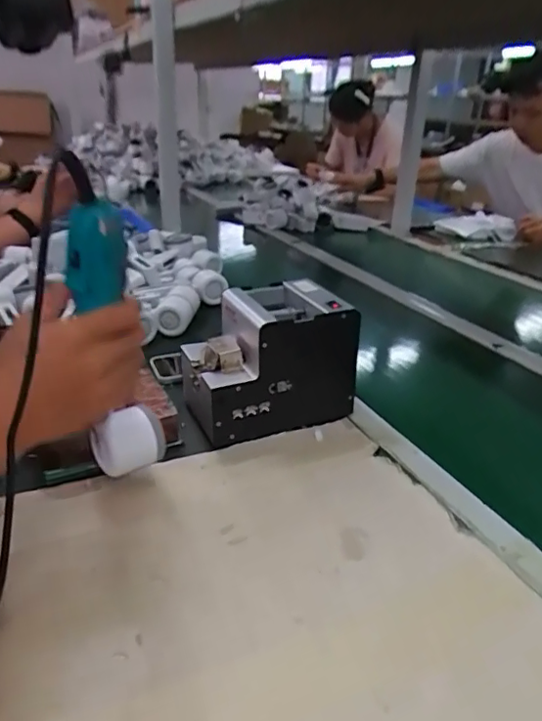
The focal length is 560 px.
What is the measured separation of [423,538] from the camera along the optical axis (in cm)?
50.2

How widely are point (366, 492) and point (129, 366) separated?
0.865ft

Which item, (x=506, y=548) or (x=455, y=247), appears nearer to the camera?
(x=506, y=548)

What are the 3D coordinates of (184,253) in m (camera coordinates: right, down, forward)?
(-0.173, -0.214, 1.119)

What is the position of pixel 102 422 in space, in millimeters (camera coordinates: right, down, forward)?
(-147, 54, 486)

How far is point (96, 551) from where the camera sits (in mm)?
485

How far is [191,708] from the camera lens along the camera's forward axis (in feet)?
1.208

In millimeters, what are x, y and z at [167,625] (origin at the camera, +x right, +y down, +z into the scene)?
(-78, 200, 421)

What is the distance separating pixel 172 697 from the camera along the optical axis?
1.229ft

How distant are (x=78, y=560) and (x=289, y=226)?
3.906 ft

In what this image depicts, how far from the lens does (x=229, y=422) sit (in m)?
0.619

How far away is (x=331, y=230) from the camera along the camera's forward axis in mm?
1545

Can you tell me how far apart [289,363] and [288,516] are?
0.166 metres

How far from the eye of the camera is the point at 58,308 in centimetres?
44.5

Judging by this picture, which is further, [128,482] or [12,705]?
[128,482]

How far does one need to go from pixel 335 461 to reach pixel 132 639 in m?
0.283

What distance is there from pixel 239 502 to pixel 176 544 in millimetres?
79

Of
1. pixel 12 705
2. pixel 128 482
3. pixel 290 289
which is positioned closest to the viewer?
pixel 12 705

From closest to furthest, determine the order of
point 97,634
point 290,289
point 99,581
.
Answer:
point 97,634
point 99,581
point 290,289

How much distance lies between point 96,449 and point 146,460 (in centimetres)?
4.9

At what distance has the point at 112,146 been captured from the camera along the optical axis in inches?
79.22

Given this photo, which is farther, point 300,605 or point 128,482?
point 128,482

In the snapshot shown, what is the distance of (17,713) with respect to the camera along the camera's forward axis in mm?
355
